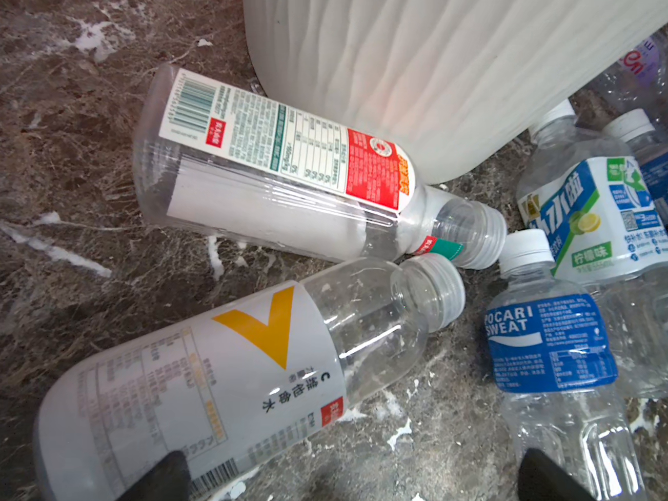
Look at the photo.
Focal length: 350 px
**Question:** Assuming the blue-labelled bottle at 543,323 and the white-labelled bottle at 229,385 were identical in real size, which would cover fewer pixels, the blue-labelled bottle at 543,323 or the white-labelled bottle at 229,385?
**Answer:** the blue-labelled bottle

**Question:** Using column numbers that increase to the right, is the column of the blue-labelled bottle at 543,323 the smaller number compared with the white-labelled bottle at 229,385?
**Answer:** no

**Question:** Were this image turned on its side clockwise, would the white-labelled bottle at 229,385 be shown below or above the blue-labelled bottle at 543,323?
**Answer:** above

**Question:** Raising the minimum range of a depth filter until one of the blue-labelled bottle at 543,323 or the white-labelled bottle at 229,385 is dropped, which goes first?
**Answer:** the white-labelled bottle

